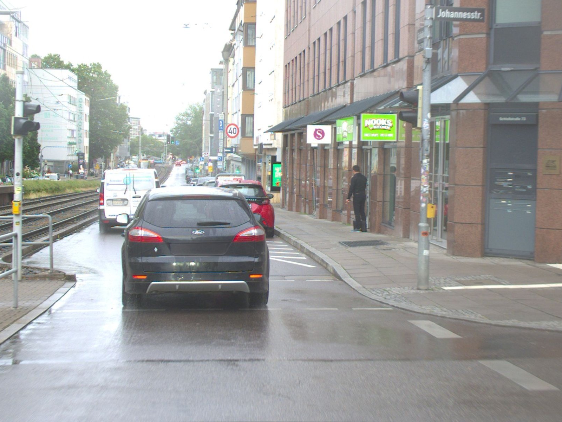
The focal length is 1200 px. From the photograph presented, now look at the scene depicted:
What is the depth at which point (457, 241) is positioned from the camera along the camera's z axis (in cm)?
2233

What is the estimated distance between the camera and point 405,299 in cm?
1559

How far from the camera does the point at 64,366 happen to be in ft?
32.7

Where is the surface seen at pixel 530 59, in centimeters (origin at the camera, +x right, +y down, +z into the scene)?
(424, -256, 2051)

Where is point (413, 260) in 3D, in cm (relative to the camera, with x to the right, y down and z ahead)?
(225, 83, 2044)

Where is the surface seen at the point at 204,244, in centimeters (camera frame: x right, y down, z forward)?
(-87, 38, 1366)

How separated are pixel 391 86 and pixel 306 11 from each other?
24034 mm

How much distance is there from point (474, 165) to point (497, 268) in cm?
279

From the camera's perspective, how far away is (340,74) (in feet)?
133

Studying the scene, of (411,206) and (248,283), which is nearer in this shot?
(248,283)

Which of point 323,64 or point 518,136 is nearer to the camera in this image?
point 518,136

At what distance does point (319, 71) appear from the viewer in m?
47.4

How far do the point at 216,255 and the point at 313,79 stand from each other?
3654cm

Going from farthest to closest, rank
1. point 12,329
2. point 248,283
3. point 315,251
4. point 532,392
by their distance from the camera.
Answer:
1. point 315,251
2. point 248,283
3. point 12,329
4. point 532,392

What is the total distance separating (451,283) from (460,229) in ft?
15.1

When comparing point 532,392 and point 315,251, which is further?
point 315,251

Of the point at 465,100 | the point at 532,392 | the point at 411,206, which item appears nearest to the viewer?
the point at 532,392

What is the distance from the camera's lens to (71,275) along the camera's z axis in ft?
60.6

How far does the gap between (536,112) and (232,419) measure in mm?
13762

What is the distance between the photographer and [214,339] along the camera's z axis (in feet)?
38.4

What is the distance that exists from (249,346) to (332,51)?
32.3 m

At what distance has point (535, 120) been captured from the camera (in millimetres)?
20423

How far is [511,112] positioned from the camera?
20740 mm
